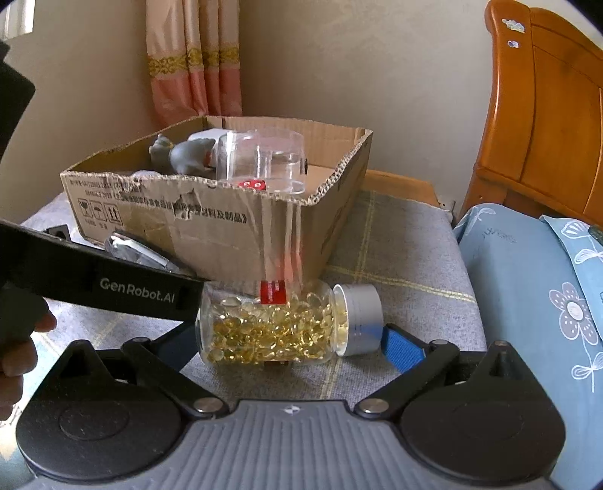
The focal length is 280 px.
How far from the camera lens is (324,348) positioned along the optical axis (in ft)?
0.412

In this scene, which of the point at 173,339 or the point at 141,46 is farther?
the point at 141,46

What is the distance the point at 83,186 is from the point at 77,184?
1.3 cm

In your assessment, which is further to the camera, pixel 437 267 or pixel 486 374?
pixel 437 267

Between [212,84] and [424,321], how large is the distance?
0.725 meters

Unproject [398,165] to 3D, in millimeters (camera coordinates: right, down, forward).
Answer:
(341, -297, 819)

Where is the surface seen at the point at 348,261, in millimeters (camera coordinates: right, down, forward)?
(46, 3, 227)

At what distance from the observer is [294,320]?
12.7cm

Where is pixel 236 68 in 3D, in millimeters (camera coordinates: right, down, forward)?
(-154, -525, 635)

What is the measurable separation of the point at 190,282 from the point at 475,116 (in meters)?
0.888

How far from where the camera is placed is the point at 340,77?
2.366 feet

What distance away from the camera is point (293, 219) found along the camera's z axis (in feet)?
0.456

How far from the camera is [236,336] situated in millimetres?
121

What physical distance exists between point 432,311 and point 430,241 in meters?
0.098

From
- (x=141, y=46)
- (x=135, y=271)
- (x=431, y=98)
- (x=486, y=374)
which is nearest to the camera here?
(x=486, y=374)

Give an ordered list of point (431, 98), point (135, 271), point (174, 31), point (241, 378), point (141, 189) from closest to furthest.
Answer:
1. point (135, 271)
2. point (241, 378)
3. point (141, 189)
4. point (174, 31)
5. point (431, 98)

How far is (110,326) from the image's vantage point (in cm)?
16.2

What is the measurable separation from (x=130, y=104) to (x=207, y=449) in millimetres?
817

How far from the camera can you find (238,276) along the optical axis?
6.98 inches

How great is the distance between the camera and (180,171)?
0.943 feet

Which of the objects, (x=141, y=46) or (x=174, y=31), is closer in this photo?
(x=174, y=31)

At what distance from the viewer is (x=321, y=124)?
33.3 cm

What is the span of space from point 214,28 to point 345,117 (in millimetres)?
483
